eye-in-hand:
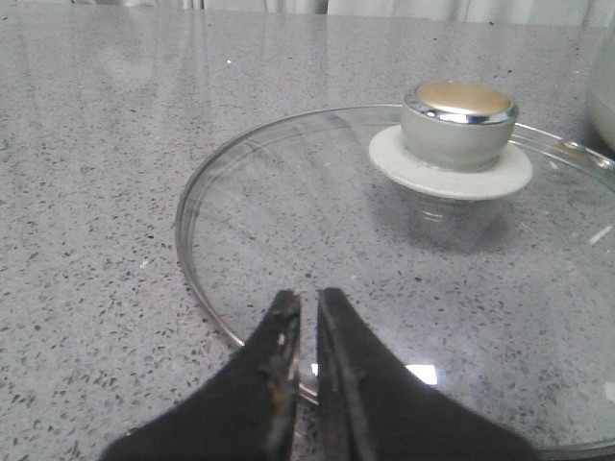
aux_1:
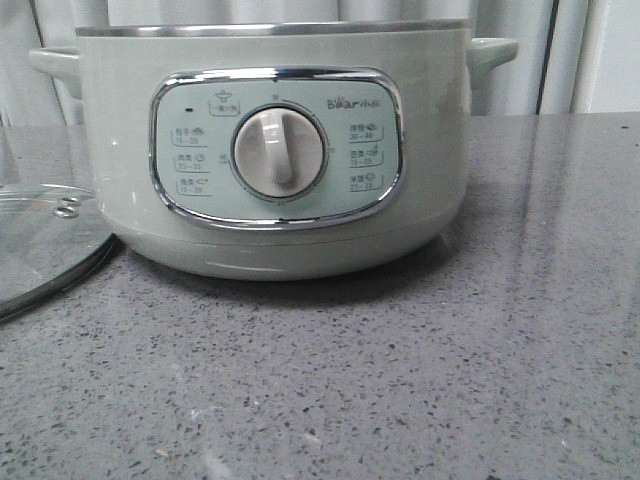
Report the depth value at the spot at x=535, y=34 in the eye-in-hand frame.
55.9 cm
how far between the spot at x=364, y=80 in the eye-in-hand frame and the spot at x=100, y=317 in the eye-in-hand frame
30.3 cm
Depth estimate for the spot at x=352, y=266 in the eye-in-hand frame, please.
20.3 cm
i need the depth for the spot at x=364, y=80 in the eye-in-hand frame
40.5 cm
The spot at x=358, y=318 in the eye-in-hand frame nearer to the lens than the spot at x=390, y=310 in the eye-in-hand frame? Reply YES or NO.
YES
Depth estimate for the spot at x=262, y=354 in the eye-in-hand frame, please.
8.0 cm
